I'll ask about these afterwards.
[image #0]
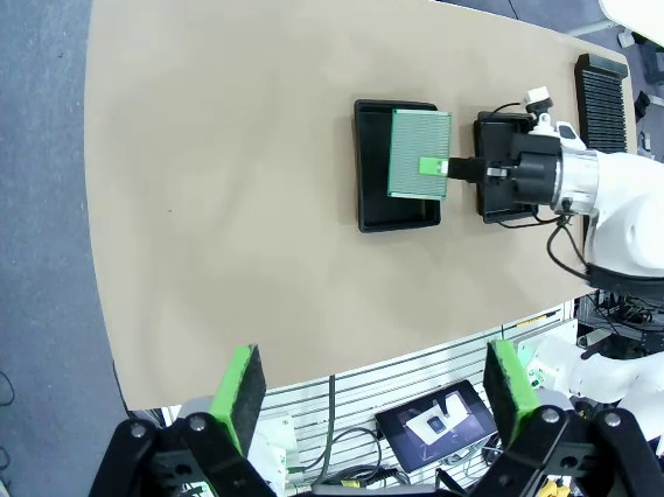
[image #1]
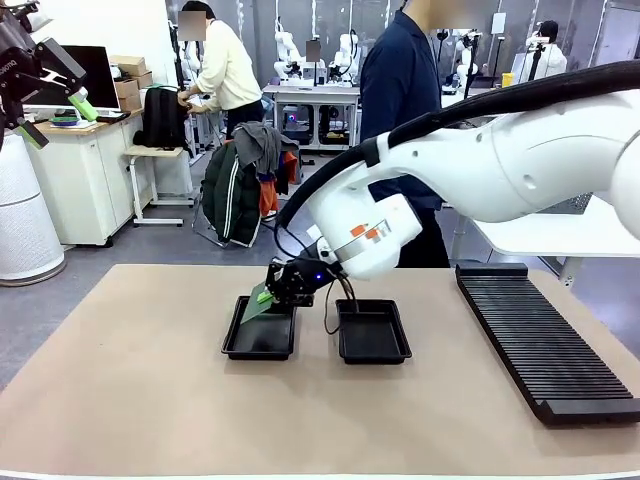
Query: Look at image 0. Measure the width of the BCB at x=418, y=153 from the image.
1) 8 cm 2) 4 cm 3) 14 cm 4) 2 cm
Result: 1)
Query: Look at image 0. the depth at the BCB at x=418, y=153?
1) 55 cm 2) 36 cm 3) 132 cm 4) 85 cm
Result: 1)
